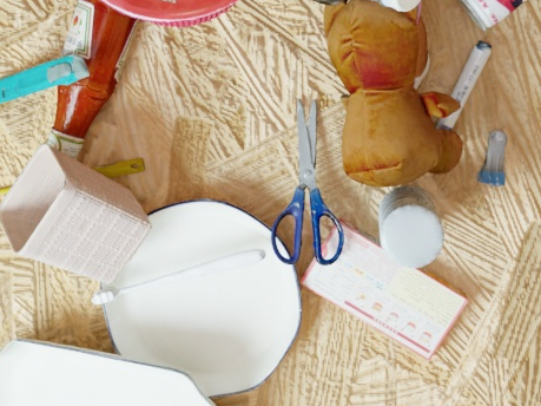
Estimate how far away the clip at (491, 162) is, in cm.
108.7
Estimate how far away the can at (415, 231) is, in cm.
103.4
